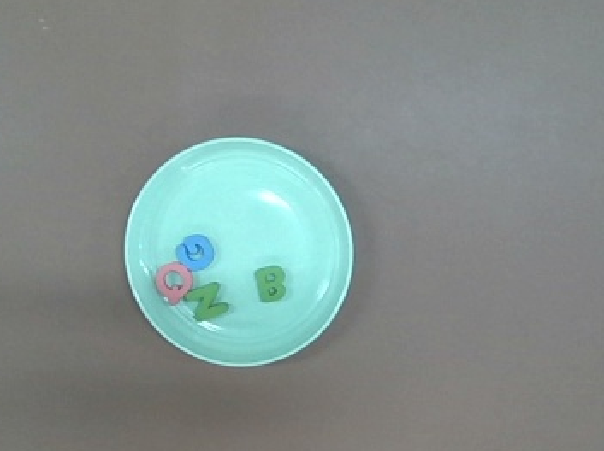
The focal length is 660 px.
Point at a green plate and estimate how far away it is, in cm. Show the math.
Location: (240, 233)
Edge pixels: (157, 170), (319, 332)
Span in the image = √((319 - 157)² + (332 - 170)²) = 229 px
Real span ≈ 19.8 cm
Depth = focal length · real span / span in the image = 660 · 19.8 / 229 = 57.1 cm
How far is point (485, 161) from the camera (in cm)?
57.6
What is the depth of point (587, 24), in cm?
55.1
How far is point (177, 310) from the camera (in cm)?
59.8
